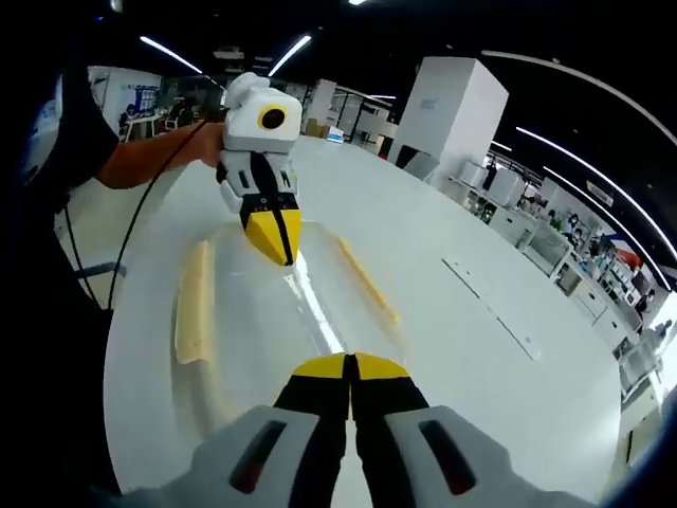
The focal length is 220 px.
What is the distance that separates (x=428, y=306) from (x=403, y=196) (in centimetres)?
58.0

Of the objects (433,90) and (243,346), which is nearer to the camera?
(243,346)

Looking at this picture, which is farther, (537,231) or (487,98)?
(487,98)

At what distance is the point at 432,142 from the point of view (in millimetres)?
2684

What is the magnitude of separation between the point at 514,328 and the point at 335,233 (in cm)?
40.6

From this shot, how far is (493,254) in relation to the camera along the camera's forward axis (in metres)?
0.626

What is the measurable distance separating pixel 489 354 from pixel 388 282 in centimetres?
20.2

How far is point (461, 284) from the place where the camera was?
0.409 metres

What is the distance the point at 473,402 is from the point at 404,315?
155mm

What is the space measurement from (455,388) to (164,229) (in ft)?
1.627

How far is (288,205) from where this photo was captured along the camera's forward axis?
0.649 ft

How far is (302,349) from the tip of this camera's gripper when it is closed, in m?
0.113

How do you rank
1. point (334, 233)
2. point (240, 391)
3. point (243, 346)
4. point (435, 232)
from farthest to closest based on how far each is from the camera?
point (435, 232)
point (334, 233)
point (243, 346)
point (240, 391)

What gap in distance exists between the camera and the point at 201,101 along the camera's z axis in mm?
3745

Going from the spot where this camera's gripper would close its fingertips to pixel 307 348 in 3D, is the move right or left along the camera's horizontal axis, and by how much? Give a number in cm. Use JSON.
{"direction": "left", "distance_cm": 5.7}

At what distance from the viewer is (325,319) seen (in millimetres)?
255

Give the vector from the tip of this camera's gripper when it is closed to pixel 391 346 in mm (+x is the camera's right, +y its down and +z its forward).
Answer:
(37, 51, 120)

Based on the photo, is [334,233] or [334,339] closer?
[334,339]

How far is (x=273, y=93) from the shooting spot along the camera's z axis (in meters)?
0.167

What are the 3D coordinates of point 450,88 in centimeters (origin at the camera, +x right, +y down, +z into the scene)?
(139.6, -238.8, 224.2)

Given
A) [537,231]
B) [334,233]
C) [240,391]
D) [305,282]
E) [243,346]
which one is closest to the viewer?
[240,391]

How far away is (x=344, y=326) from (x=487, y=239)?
729 millimetres

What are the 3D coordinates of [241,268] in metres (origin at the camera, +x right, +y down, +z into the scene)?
(-0.149, 0.015, 0.278)

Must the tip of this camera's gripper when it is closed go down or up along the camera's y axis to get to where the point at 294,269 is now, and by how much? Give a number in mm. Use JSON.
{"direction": "up", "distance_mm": 38}

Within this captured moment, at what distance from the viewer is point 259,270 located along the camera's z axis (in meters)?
0.287

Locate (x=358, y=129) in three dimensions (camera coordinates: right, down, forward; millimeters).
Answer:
(191, -3570, 5509)

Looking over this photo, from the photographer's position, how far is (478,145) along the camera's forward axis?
271.1 centimetres
